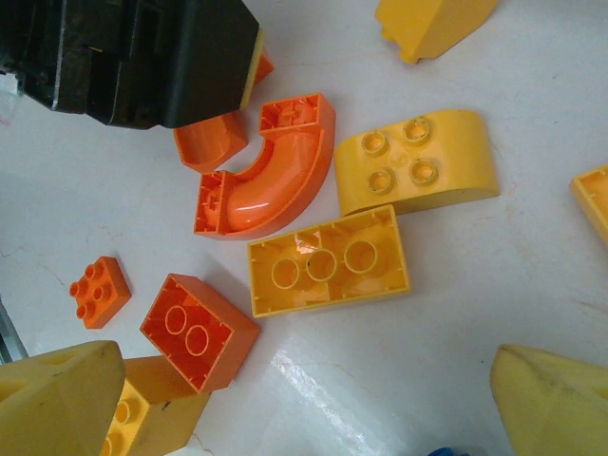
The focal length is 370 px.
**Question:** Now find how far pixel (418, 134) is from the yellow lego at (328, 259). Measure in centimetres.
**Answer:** That's roughly 5.9 cm.

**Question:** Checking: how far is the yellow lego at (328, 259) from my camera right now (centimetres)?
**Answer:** About 14.7 cm from the camera.

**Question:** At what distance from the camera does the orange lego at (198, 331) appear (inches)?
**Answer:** 6.6 in from the camera.

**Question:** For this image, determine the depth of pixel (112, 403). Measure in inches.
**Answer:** I'd estimate 3.6 in.

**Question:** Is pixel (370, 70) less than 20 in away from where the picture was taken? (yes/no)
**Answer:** yes

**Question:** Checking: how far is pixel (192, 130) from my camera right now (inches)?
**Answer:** Depth: 7.7 in.

